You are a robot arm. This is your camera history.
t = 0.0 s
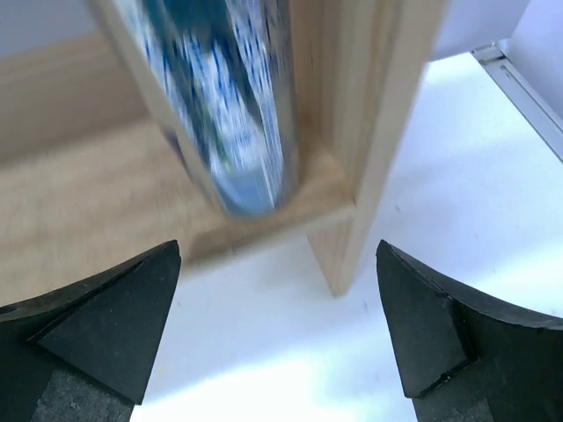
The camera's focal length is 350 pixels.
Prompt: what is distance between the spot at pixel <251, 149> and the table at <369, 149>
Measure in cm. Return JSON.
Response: {"value_cm": 4.6}

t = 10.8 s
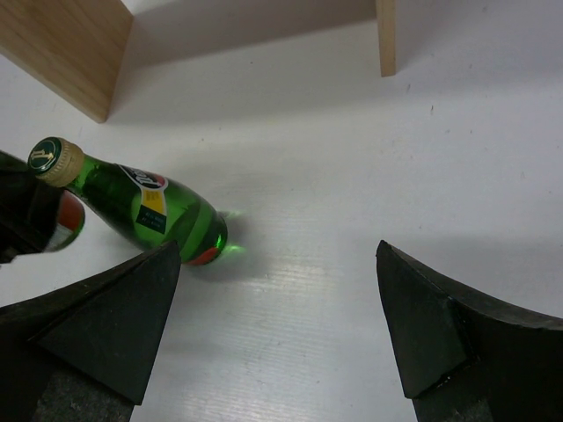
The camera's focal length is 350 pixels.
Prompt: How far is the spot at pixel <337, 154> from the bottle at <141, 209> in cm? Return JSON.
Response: {"value_cm": 19.7}

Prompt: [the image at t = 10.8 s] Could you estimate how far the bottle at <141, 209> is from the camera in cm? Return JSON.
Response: {"value_cm": 24.9}

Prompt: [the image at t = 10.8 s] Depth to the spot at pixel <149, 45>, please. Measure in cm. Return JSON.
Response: {"value_cm": 50.5}

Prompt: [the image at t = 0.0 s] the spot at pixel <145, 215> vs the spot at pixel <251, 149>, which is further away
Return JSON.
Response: {"value": "spot at pixel <145, 215>"}

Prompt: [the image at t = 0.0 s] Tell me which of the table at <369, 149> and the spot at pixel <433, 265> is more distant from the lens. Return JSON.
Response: {"value": "spot at pixel <433, 265>"}

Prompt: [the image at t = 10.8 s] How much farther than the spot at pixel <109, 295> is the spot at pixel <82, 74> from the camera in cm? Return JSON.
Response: {"value_cm": 35.2}

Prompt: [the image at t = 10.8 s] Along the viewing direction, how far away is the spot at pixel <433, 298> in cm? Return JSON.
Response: {"value_cm": 8.9}

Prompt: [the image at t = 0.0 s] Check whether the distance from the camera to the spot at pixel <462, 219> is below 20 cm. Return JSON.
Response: {"value": false}

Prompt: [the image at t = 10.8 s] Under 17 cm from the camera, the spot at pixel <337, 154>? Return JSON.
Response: {"value": false}

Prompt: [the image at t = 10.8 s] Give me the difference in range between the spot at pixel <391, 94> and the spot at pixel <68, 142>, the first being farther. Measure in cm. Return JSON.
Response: {"value_cm": 15.4}

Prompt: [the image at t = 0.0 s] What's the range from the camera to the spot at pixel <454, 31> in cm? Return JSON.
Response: {"value_cm": 47.7}

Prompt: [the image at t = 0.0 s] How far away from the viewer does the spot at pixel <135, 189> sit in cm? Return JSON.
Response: {"value_cm": 18.1}

